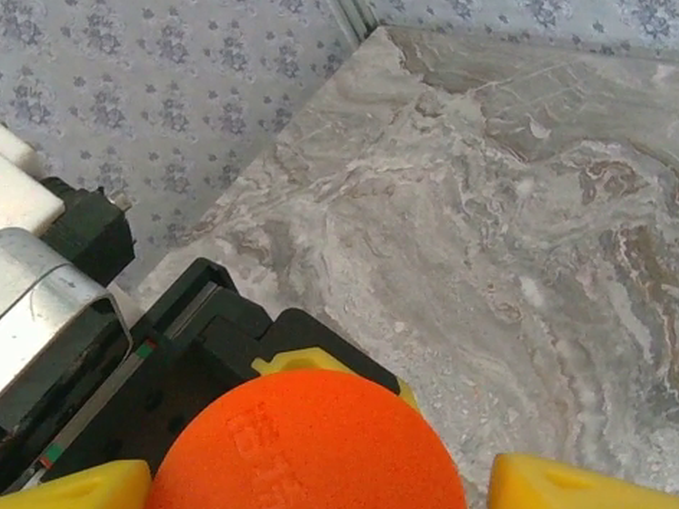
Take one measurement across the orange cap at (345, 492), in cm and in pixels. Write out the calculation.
True size: about 4.7 cm
Edge pixels: (151, 492), (462, 492)
Apparent size = 462 - 151 = 311 px
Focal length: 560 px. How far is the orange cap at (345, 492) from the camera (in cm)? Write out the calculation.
Distance from the camera = focal length * true size / apparent size = 560 * 4.7 / 311 = 8.5 cm
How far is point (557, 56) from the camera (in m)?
0.58
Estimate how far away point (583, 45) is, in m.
0.58
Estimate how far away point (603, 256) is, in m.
0.44
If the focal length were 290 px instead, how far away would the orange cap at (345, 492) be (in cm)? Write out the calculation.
Distance from the camera = focal length * true size / apparent size = 290 * 4.7 / 311 = 4.4 cm
